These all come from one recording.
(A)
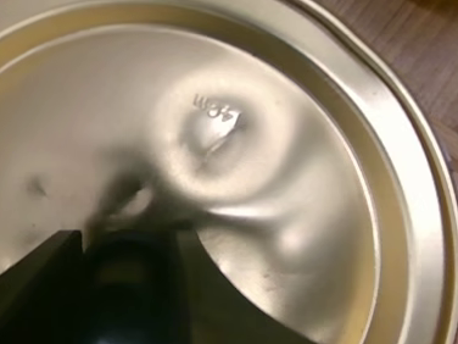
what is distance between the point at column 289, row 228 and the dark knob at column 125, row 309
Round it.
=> 5 centimetres
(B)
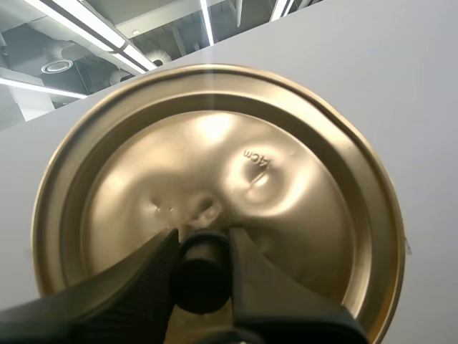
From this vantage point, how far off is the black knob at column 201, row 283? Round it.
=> 11 centimetres
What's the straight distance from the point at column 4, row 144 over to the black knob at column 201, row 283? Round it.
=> 33 centimetres
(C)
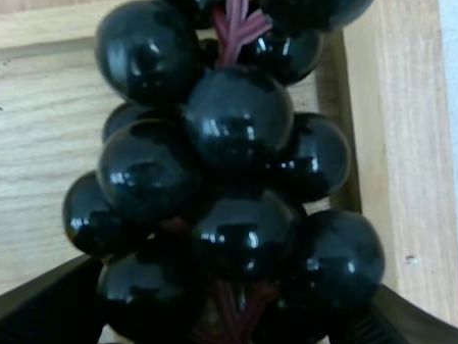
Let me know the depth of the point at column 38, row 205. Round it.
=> 12 centimetres
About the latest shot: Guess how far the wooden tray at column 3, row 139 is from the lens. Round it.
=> 12 centimetres
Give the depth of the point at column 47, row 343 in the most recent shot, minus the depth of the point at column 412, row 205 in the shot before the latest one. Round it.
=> -23 centimetres
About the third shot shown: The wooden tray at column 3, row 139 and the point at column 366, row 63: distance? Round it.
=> 11 centimetres
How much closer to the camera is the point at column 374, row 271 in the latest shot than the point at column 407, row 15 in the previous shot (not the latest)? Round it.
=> 26 centimetres
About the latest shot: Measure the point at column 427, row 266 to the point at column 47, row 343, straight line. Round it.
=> 11 centimetres
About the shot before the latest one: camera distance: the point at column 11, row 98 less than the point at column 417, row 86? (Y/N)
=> N
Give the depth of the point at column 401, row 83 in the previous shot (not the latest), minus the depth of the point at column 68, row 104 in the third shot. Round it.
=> 21 centimetres
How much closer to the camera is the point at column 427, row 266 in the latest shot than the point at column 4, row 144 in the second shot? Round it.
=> 19 centimetres
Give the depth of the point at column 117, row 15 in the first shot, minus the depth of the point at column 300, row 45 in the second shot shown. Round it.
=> -21 centimetres
